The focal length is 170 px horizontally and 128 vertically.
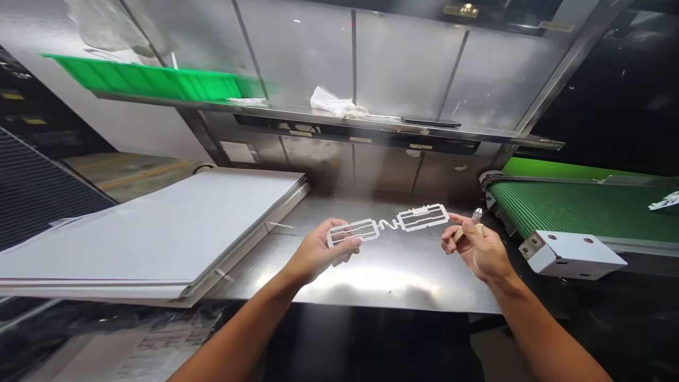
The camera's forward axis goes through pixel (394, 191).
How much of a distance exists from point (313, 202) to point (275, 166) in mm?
251

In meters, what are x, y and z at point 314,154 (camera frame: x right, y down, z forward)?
(-0.303, -0.184, 0.637)

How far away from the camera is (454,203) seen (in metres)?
0.752

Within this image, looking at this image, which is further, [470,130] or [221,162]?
[221,162]

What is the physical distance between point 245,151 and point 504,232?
3.402 ft

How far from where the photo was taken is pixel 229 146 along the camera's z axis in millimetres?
624

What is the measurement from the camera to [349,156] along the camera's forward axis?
0.647 meters

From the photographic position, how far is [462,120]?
53.0cm

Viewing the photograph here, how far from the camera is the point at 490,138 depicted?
44.2cm

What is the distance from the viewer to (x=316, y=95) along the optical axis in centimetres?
47.5

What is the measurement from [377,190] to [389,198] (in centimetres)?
7.1

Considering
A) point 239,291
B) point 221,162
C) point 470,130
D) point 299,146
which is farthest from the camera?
point 221,162

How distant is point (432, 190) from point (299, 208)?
0.537 m

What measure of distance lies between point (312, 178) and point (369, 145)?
13.10 inches

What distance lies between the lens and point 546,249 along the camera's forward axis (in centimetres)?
31.1

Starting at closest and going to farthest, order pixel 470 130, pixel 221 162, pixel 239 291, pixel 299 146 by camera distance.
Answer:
pixel 239 291, pixel 470 130, pixel 299 146, pixel 221 162

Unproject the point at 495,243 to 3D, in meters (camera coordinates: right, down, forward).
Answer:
(0.163, 0.112, 0.272)

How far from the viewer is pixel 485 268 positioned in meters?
0.263

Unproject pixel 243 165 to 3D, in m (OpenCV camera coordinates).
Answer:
(-0.629, -0.138, 0.700)

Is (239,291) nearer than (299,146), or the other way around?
(239,291)

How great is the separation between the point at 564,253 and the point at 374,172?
1.980 feet

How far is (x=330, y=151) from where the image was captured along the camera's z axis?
0.634 m
